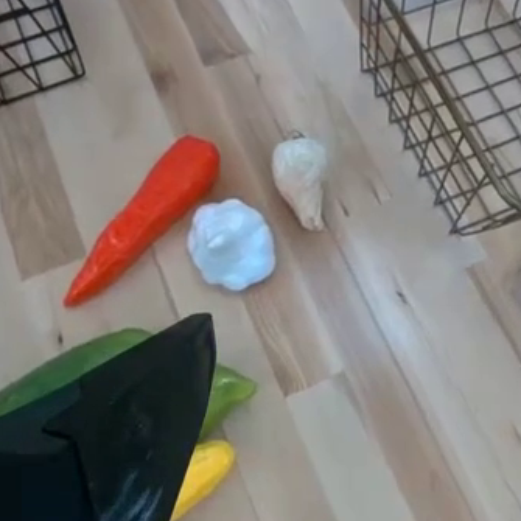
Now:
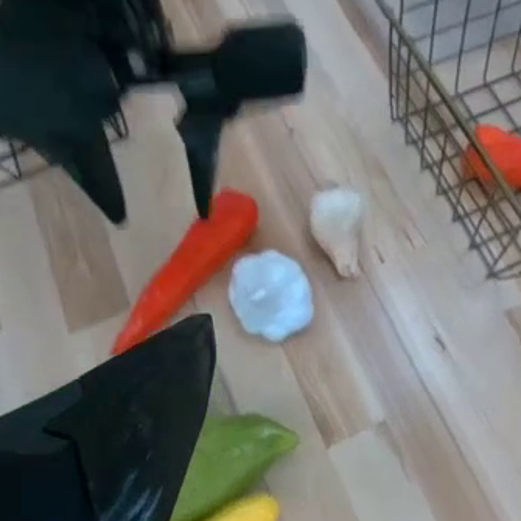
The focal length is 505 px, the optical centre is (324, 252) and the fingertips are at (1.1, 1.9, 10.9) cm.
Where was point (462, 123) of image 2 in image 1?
[432, 77]
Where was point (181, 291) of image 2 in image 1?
[139, 239]
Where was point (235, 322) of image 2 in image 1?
[195, 271]
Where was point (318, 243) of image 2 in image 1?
[280, 193]
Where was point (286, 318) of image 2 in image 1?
[247, 267]
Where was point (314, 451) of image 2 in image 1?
[272, 400]
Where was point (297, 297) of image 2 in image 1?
[258, 247]
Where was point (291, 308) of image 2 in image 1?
[252, 258]
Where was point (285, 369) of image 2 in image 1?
[244, 318]
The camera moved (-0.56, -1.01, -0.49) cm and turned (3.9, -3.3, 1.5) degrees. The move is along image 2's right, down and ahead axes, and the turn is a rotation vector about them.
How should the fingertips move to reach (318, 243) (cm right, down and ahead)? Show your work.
Match in image 1: (280, 193)
Lens distortion: small
Without the rotation = (280, 193) rotated by (-3.9, 3.3, -1.5) degrees = (308, 229)
Shift in y = 229 - 243 = -14 px
Pixels from centre = 229 - 252 = -23 px
Depth = (focal length * move down - pixels from centre * move ahead) / shift = (505 * (-1.01) - (-23) * (-0.49)) / (-14) = (-510.05 - 11.27) / (-14) = -521.32 / (-14) = 37.2 cm
Right of the camera = (x - centre x) * depth / focal length = (318 - 324) * 37.2 / 505 = -0.4 cm
Down from the camera = (y - centre y) * depth / focal length = (243 - 252) * 37.2 / 505 = -0.7 cm
Offset = (right, down, depth) - fingertips = (-0.4, -0.7, 37.2) - (1.1, 1.9, 10.9) = (-1.5, -2.6, 26.3) cm
Between the fingers? no
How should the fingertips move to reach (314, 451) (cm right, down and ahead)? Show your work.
Match in image 1: (272, 400)
Lens distortion: small
Without the rotation = (272, 400) rotated by (-3.9, 3.3, -1.5) degrees = (305, 438)
Shift in y = 438 - 451 = -13 px
Pixels from centre = 438 - 252 = 186 px
Depth = (focal length * move down - pixels from centre * move ahead) / shift = (505 * (-1.01) - 186 * (-0.49)) / (-13) = (-510.05 - (-91.14)) / (-13) = -418.91 / (-13) = 32.2 cm
Right of the camera = (x - centre x) * depth / focal length = (314 - 324) * 32.2 / 505 = -0.6 cm
Down from the camera = (y - centre y) * depth / focal length = (451 - 252) * 32.2 / 505 = 12.7 cm
Offset = (right, down, depth) - fingertips = (-0.6, 12.7, 32.2) - (1.1, 1.9, 10.9) = (-1.7, 10.8, 21.3) cm
Between the fingers? no
